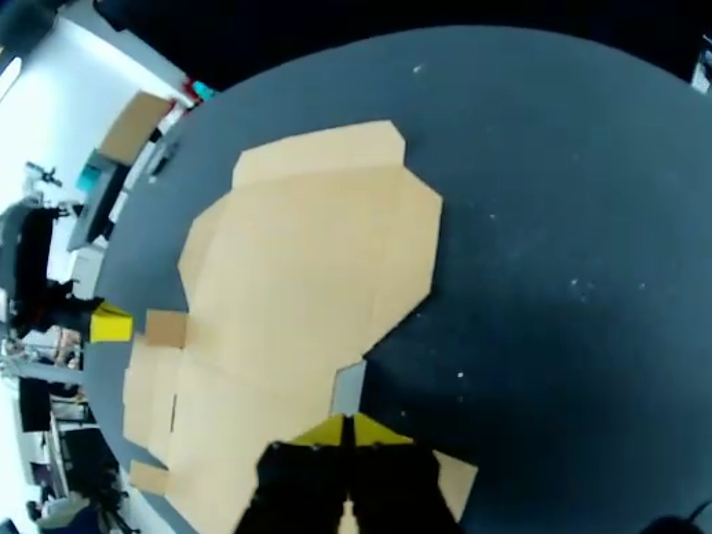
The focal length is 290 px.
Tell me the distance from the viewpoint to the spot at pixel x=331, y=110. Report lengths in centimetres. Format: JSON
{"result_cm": 26.9}
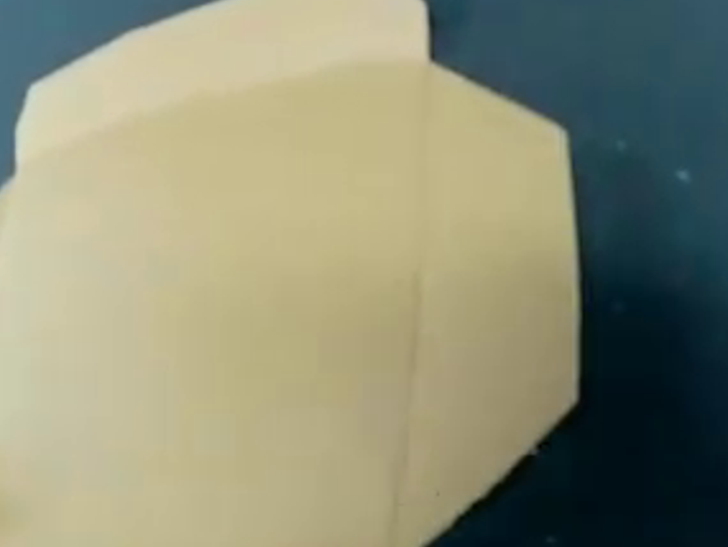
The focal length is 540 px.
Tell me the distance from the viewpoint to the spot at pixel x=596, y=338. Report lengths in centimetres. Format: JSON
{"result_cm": 10.8}
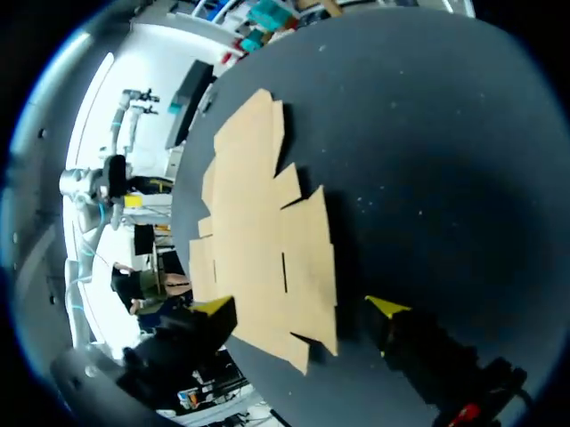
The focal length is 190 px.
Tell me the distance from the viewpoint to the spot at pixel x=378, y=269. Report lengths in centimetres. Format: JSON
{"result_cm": 13.3}
